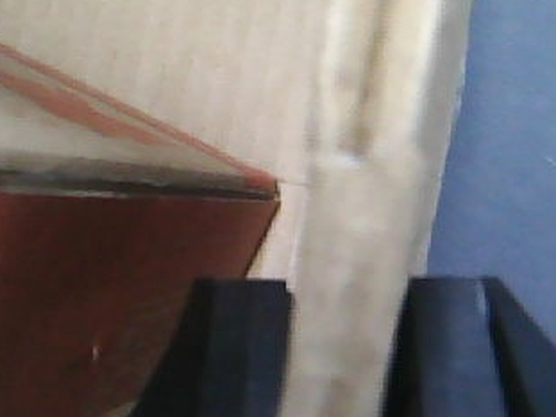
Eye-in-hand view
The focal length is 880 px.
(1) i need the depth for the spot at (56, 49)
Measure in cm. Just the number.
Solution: 27.7
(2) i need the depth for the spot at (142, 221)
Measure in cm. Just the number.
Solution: 16.0
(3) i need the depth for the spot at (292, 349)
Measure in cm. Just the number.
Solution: 9.1
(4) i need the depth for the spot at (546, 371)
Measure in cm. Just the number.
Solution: 8.8
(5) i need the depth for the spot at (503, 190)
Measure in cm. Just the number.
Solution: 55.3
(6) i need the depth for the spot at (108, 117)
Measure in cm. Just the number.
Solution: 19.8
